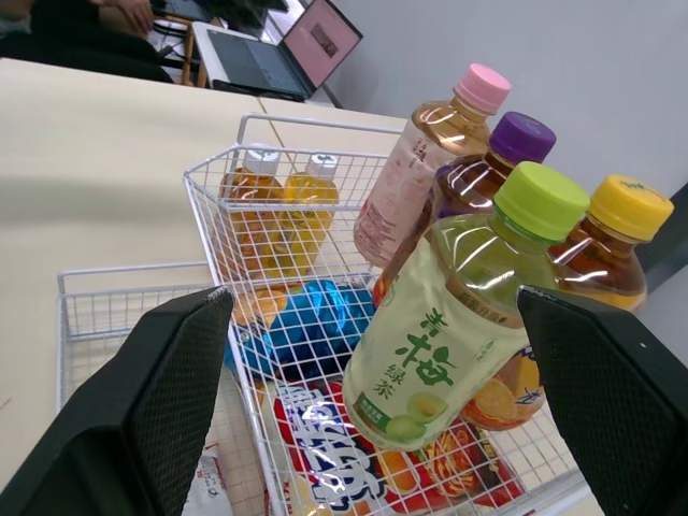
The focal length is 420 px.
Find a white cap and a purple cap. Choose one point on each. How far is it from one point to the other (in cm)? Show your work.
White cap: at (320, 166), depth ≈ 40.6 cm
Purple cap: at (521, 139), depth ≈ 22.0 cm
Gap across the image ≈ 11.9 cm
Depth gap = 40.6 - 22.0 = 18.6 cm
Straight-line distance = √(gap across the image² + depth gap²) = √(11.9² + 18.6²) = 22.1 cm
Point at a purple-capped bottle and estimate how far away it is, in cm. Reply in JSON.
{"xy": [467, 183], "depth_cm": 23.7}
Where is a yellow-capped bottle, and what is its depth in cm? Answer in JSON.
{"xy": [299, 233], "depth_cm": 40.8}
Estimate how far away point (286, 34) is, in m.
1.433
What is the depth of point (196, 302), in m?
0.082
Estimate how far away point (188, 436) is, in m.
0.074
